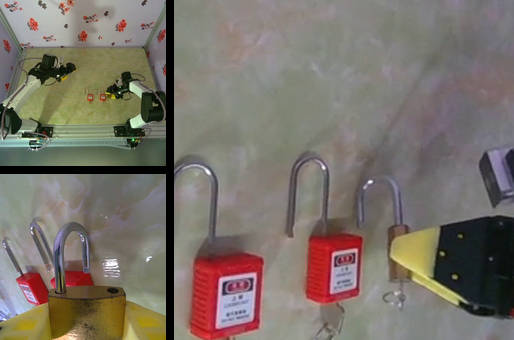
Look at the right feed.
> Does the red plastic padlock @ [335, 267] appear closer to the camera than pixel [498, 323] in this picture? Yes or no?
Yes
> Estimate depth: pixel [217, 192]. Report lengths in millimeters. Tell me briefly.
Pixel [217, 192] appears at a camera distance of 335 millimetres.
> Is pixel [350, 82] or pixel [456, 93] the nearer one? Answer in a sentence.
In this photo, of pixel [350, 82] and pixel [456, 93], the one closer to the camera is pixel [350, 82].
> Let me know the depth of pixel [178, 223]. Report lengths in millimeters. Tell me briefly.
The camera is separated from pixel [178, 223] by 321 millimetres.
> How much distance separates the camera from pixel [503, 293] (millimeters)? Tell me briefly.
Looking through the camera, pixel [503, 293] is about 365 millimetres away.
